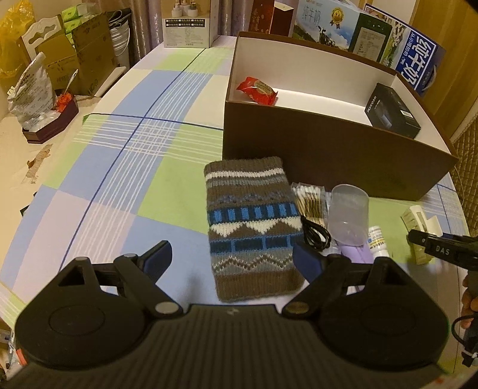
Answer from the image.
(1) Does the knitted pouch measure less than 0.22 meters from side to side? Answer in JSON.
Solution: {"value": true}
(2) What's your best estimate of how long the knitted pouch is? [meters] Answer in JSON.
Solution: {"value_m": 0.139}
